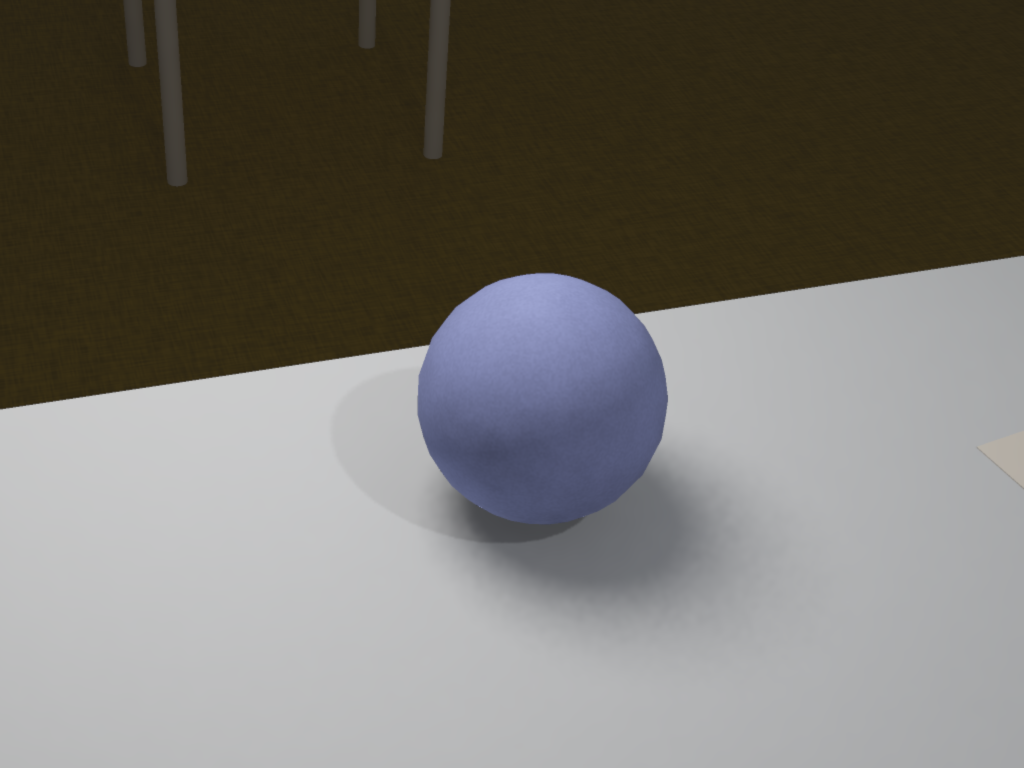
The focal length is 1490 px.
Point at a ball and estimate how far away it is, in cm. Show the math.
Location: (542, 398)
Edge pixels: (543, 273), (543, 523)
Size in the image = 523 - 273 = 250 px
True size ≈ 5.5 cm
Distance from the camera = focal length * true size / size in the image = 1490 * 5.5 / 250 = 32.8 cm
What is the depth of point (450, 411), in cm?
31.8
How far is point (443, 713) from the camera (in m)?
0.30
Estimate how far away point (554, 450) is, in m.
0.31
